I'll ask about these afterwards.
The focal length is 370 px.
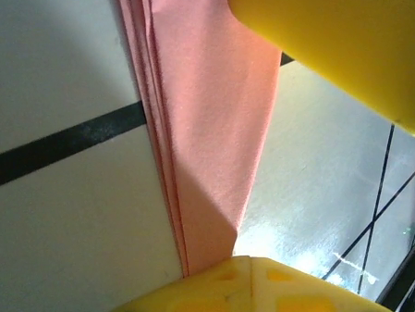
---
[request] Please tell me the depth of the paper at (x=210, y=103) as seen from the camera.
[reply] Approximately 6.6 cm.
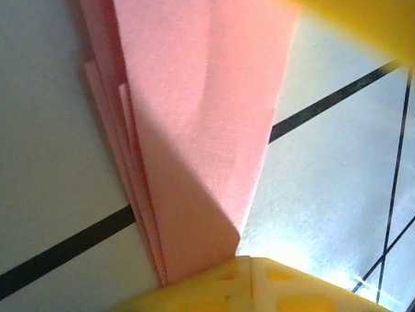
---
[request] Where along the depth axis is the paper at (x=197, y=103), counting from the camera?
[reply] Maybe 6.6 cm.
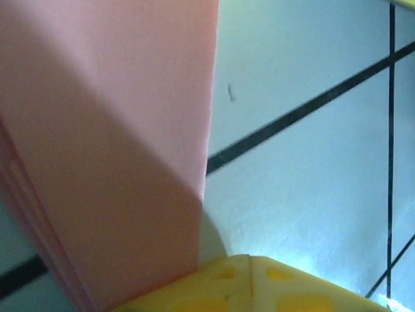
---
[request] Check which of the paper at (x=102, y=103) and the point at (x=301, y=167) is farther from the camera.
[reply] The point at (x=301, y=167), I'd say.
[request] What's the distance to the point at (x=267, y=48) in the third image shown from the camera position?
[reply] About 8.3 cm from the camera.
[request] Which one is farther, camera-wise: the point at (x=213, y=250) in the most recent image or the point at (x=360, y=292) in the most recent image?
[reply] The point at (x=360, y=292) in the most recent image lies farther out.
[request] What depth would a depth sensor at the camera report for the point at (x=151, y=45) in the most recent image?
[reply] 6.4 cm or so.
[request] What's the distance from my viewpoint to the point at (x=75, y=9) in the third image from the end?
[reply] Around 4.5 cm.
